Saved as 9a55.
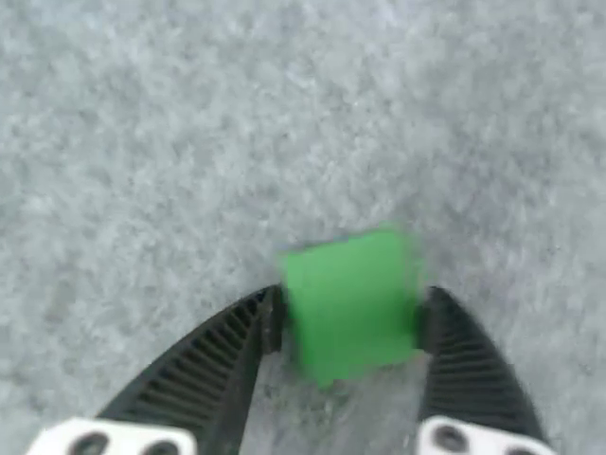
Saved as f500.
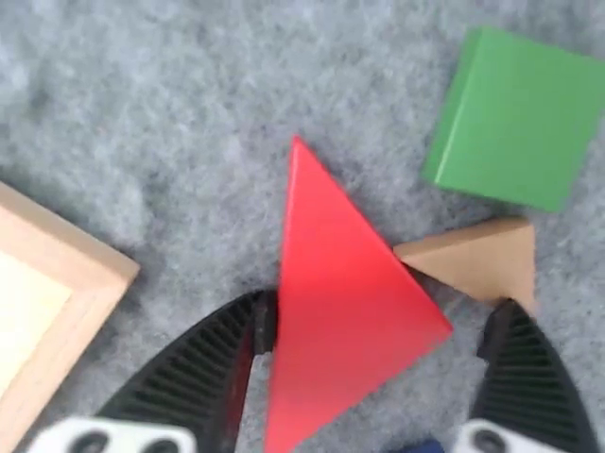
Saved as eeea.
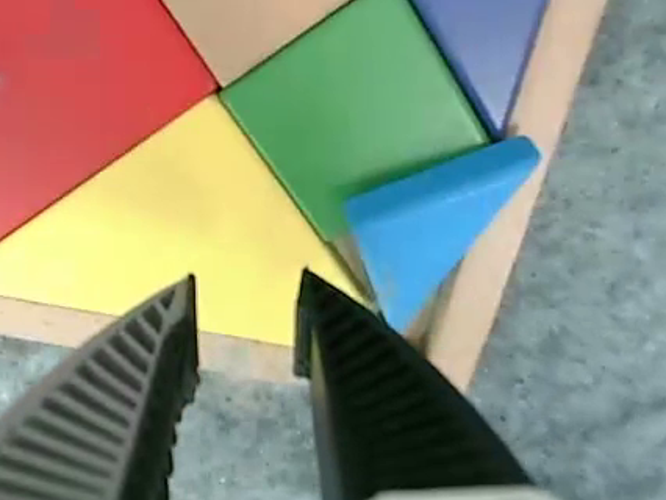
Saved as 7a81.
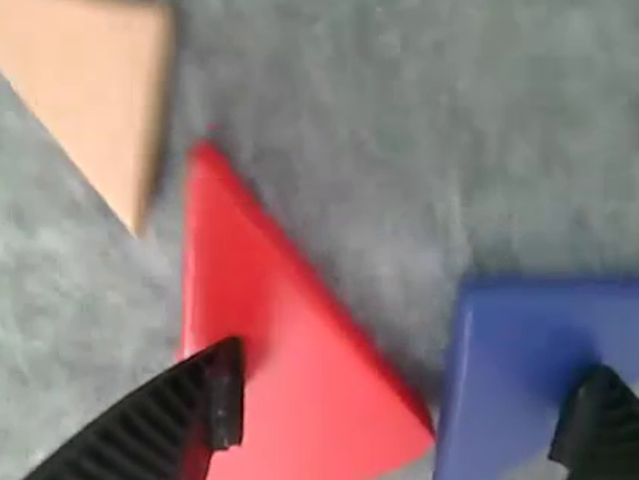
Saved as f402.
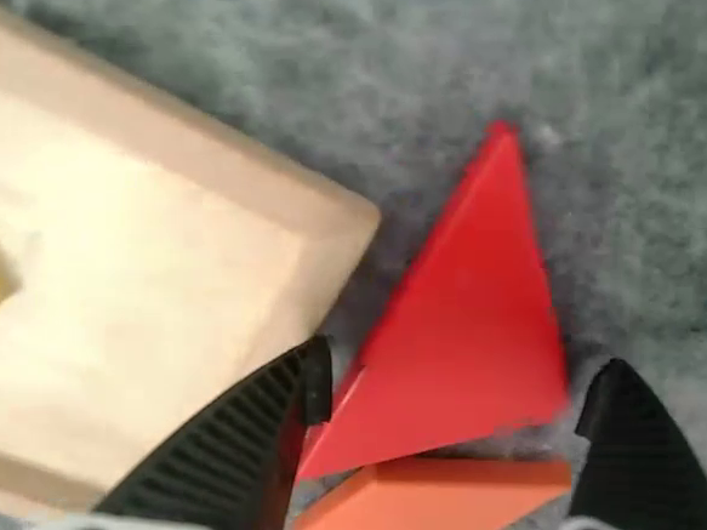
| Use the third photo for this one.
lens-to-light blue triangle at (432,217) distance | 0.126 m |
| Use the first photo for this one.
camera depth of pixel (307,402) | 0.112 m |
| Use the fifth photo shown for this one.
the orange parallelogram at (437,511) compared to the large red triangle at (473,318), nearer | the large red triangle |
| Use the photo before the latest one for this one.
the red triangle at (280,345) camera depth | 0.121 m |
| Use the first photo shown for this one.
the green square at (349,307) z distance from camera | 0.102 m |
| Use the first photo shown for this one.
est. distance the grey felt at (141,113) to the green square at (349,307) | 0.067 m |
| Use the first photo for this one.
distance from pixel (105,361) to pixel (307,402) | 0.051 m |
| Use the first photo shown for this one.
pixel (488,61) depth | 0.117 m |
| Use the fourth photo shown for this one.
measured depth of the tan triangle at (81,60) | 0.095 m |
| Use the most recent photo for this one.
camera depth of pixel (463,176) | 0.107 m |
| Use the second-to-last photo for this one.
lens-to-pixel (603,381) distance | 0.113 m |
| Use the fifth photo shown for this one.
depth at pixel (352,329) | 0.126 m |
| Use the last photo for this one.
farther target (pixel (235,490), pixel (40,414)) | pixel (40,414) |
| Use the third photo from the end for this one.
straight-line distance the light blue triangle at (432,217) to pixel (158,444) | 0.060 m |
